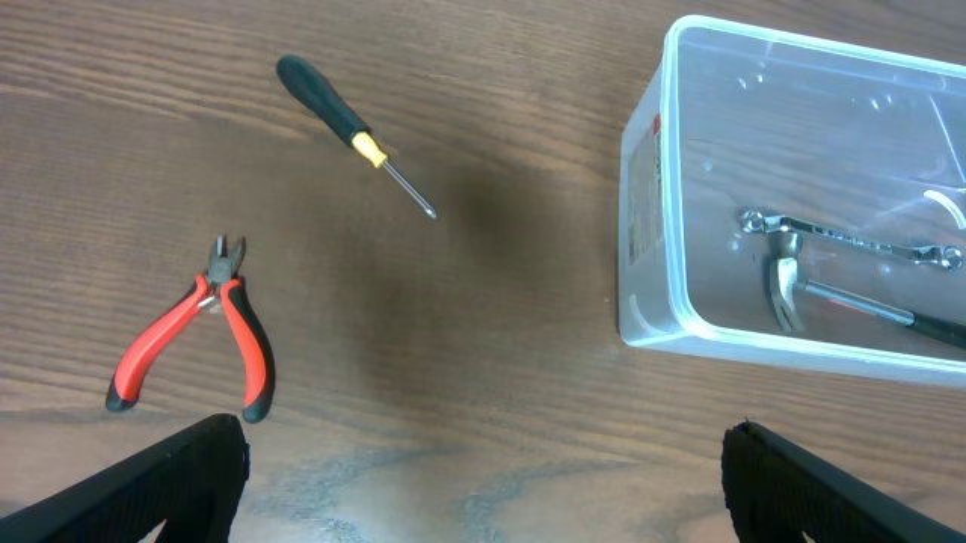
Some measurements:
If I put my fingers on the right side of the black-and-yellow screwdriver at (310,88), from the camera's view, are they between the black-and-yellow screwdriver at (310,88) and the hammer at (787,281)?
yes
If this image were a map with north pointing up, which of the wrench at (941,255) or the black-and-yellow screwdriver at (310,88) would lie further north?
the black-and-yellow screwdriver
Which direction should the black-and-yellow screwdriver at (310,88) be nudged, left or right, to bring it sideways toward the hammer at (787,281) in the picture?
right
If y counts upward from the bottom of the image, does max(y of the wrench at (941,255), y of the black-and-yellow screwdriver at (310,88)) equal the y of the wrench at (941,255)?
no
